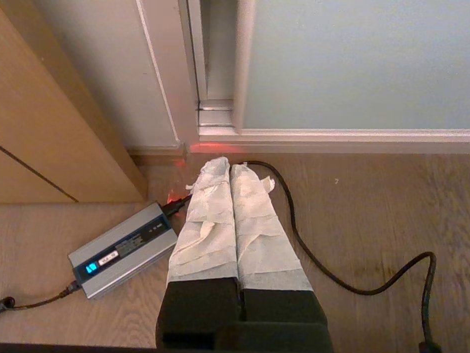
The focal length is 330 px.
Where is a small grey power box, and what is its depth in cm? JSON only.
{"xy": [140, 240], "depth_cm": 67.8}
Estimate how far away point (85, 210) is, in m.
0.77
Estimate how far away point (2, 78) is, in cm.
34.2
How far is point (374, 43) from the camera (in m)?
0.47
